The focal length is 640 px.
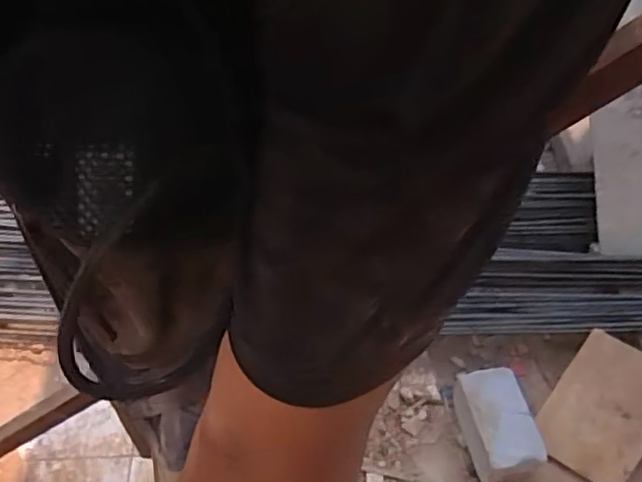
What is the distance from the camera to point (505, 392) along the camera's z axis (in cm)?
117.6

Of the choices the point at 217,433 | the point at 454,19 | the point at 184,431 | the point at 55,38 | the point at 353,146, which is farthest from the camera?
the point at 184,431

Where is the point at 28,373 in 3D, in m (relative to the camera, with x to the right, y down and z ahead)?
(-0.645, 0.292, 1.350)

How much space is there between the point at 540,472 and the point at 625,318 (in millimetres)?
387

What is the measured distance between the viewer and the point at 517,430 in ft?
3.701

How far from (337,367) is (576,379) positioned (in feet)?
3.718

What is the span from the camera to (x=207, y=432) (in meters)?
0.290

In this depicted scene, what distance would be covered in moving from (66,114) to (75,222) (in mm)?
38

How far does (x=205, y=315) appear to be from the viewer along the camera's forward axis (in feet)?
1.434

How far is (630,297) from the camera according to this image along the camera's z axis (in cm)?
136.5

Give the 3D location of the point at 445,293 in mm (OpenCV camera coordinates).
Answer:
(43, 19, 231)

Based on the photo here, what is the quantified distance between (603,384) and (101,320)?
1024 millimetres

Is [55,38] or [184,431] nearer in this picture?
[55,38]

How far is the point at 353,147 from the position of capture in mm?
180

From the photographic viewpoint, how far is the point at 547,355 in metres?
1.294

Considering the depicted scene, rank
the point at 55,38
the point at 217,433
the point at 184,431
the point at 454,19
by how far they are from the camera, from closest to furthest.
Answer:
the point at 454,19, the point at 55,38, the point at 217,433, the point at 184,431

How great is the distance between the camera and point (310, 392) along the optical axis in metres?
0.233

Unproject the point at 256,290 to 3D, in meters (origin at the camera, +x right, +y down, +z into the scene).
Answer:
(-0.022, 0.017, 0.216)

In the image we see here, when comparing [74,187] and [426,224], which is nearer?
[426,224]

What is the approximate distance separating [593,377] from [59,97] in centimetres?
120.7

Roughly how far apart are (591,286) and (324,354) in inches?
51.60

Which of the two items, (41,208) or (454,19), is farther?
(41,208)

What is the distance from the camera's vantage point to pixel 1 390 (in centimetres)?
132.2
